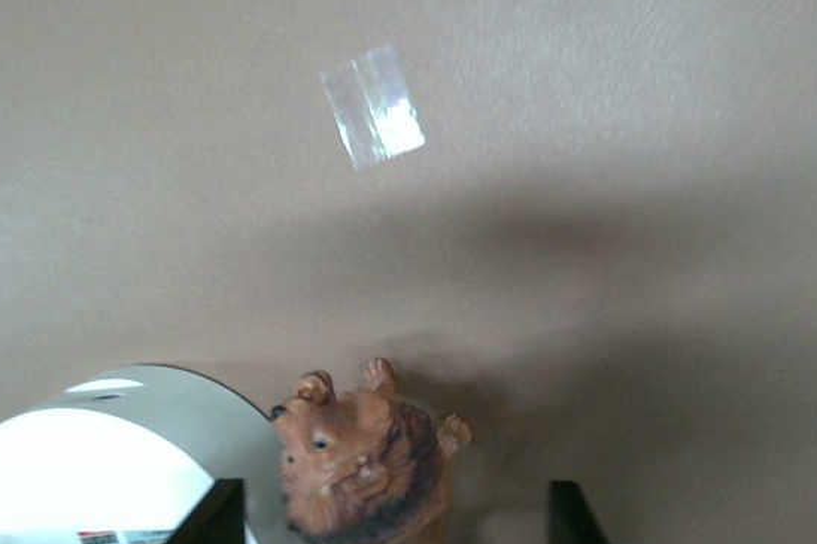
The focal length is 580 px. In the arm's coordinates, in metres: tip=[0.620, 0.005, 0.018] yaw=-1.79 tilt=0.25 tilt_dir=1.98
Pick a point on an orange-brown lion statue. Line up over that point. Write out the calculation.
Orange-brown lion statue: pixel (370, 491)
Going straight down, the gripper lands at: (397, 499)
Error right in the picture ≈ 0.006 m (measured in the arm's xy plane; from this camera angle, the point appears left of the landing spot)
Error up in the picture ≈ 0.029 m
Picture right, in the arm's axes = (cos(yaw), sin(yaw)) = (cos(-1.79), sin(-1.79)) = (-0.217, -0.976)
Picture up, in the arm's axes = (-sin(yaw), cos(yaw)) = (0.976, -0.217)
Move = error right · picture right + error up · picture up = 0.006 · (-0.217, -0.976) + 0.029 · (0.976, -0.217) = (0.027, -0.012) m
Target = tip + move = (0.620, 0.005) + (0.027, -0.012) = (0.647, -0.007) m
Length of the move = √(0.027² + (-0.012)²) = 0.030 m
Lined up to begin with (within 0.02 m)? 0.030 ≥ 0.02, so no
